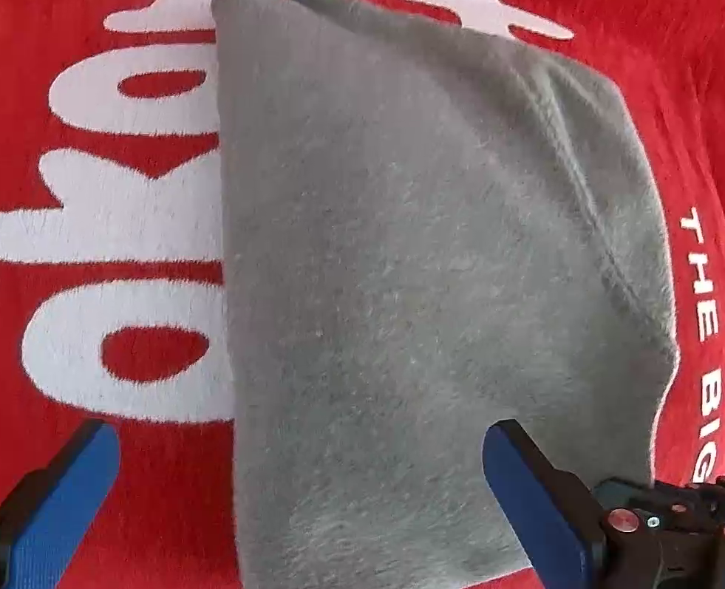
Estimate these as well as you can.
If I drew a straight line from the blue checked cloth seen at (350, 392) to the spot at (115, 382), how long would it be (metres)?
There isn't a blue checked cloth in this view.
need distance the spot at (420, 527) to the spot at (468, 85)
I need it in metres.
approx. 0.216 meters
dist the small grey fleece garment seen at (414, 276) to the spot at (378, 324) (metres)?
approx. 0.026 meters
